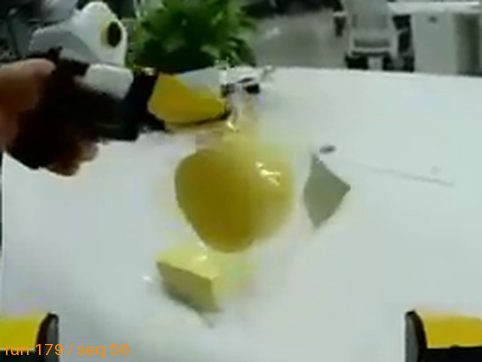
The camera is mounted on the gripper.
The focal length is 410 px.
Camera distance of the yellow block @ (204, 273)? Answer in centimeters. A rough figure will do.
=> 39 cm
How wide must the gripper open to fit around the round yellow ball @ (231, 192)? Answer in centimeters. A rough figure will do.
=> 7 cm
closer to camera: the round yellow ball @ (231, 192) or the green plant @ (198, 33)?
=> the round yellow ball
